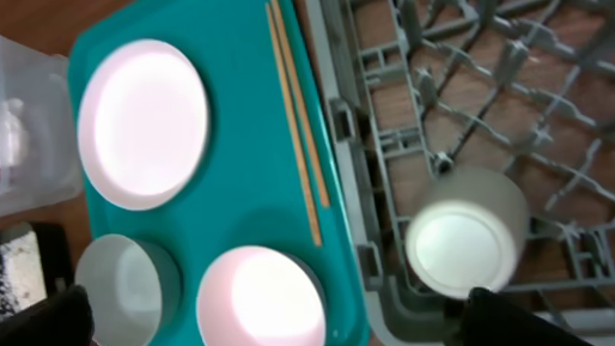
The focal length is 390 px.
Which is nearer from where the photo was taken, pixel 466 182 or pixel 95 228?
pixel 466 182

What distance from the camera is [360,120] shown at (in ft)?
1.055

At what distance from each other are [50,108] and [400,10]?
406 millimetres

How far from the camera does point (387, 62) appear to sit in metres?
0.337

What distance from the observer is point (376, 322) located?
24.0cm

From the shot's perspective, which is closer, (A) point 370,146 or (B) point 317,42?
(B) point 317,42

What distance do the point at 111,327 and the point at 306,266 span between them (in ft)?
0.786

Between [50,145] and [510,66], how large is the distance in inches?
18.09

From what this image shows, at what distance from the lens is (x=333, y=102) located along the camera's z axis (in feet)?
0.839

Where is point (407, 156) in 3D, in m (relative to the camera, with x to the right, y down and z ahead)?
(0.083, -0.014, 0.332)

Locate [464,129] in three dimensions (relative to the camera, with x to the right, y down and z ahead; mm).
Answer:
(117, -32, 300)

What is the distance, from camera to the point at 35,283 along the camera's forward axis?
48.2 cm

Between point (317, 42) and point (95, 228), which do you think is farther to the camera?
point (95, 228)

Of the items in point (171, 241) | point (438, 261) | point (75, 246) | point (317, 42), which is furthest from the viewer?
point (75, 246)

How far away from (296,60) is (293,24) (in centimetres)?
3.3

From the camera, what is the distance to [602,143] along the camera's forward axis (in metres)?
0.283

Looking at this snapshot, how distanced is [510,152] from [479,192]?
97 mm

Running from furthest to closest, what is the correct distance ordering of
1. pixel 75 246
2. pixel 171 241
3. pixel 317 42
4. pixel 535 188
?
pixel 75 246
pixel 171 241
pixel 535 188
pixel 317 42

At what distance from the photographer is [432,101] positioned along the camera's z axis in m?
0.305

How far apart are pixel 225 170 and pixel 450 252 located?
24.2cm

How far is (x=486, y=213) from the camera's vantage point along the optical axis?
21.0 centimetres

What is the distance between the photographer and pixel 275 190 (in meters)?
0.374

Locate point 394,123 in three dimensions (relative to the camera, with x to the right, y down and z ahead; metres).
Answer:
(0.072, -0.042, 0.334)
